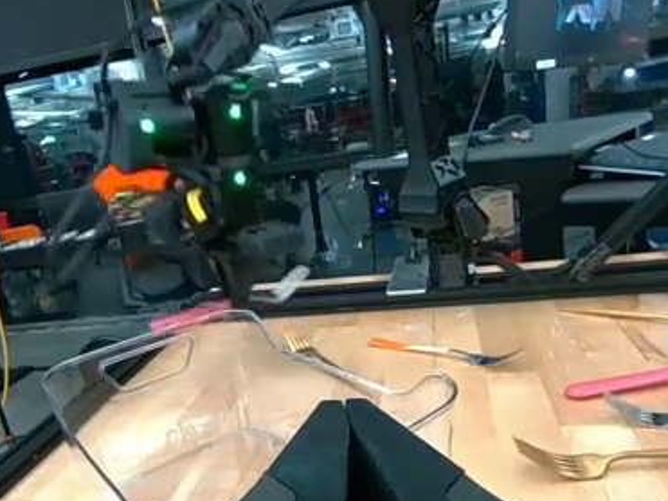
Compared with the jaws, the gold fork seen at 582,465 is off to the right.
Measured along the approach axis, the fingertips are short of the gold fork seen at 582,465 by 0.235 metres.
